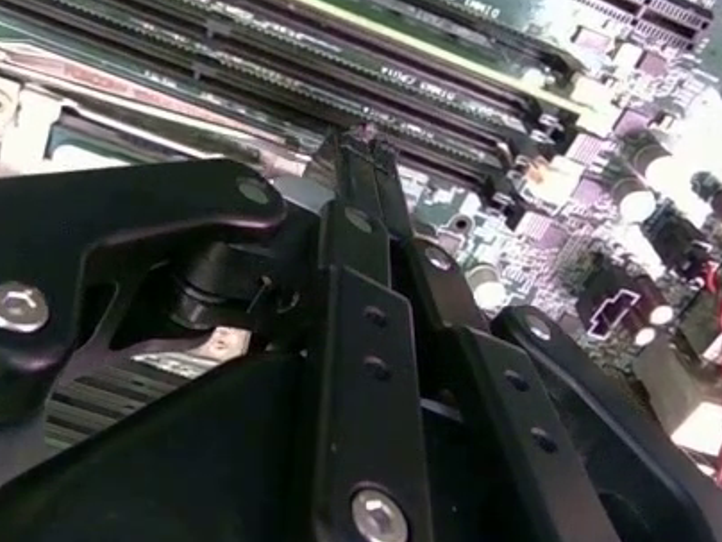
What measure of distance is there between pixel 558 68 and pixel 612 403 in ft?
0.229

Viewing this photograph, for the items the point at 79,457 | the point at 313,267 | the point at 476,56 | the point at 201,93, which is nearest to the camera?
the point at 79,457

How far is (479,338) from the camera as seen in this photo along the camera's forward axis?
0.101 metres

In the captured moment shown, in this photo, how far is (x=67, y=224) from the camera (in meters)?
0.084

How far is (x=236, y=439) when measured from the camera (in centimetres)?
7.4

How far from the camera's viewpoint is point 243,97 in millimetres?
155

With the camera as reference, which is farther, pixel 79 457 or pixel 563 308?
pixel 563 308

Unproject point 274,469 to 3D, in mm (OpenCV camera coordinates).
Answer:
(-9, 20, 74)

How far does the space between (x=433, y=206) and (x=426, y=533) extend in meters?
0.117

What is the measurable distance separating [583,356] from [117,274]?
0.251 feet

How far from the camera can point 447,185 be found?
0.566ft

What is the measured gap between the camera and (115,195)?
0.305 feet

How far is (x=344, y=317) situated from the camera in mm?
89

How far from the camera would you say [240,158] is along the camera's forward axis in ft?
0.538

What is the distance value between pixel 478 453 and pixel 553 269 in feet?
0.356

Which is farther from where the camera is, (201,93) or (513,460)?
(201,93)

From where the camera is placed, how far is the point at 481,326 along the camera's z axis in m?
0.114

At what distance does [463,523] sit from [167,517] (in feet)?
0.108

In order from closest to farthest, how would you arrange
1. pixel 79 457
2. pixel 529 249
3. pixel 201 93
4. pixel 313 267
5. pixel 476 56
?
1. pixel 79 457
2. pixel 313 267
3. pixel 476 56
4. pixel 201 93
5. pixel 529 249

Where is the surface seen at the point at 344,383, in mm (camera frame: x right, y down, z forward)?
(-2, 12, 78)

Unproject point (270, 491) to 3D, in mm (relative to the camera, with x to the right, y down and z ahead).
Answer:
(-9, 22, 71)

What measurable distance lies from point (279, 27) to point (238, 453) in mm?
103

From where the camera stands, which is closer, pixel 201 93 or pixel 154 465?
pixel 154 465
